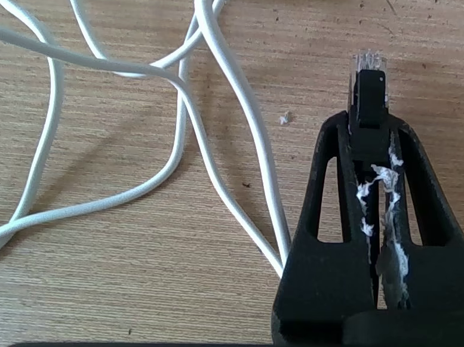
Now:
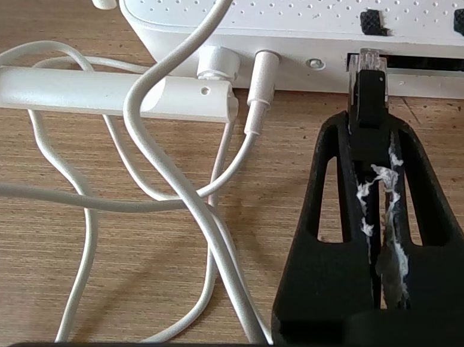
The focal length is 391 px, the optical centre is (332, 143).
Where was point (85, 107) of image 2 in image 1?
out of view
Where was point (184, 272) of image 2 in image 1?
[150, 139]
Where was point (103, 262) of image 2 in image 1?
[68, 127]
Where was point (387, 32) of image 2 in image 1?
out of view
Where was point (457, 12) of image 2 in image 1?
out of view
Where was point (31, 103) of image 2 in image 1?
out of view
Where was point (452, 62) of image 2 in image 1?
out of view
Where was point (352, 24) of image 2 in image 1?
out of view
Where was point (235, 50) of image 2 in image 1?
out of view
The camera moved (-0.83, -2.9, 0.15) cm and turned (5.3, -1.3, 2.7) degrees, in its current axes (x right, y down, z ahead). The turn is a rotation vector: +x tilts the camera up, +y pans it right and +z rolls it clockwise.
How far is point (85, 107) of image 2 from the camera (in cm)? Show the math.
Match in image 1: out of view, so can't triangulate
Depth by eye: about 12.5 cm
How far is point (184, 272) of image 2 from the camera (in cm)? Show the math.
Match in image 1: (150, 139)
Lens distortion: small
Without the rotation = (150, 139) rotated by (-5.3, 1.3, -2.7) degrees = (161, 183)
Disparity in y = 183 - 272 = -89 px
Pixels from centre = 183 - 143 = 40 px
Depth = (focal length * move down - pixels from centre * move ahead) / disparity = (391 * (-2.9) - 40 * 0.15) / (-89) = (-1133.9 - 6) / (-89) = -1139.9 / (-89) = 12.8 cm
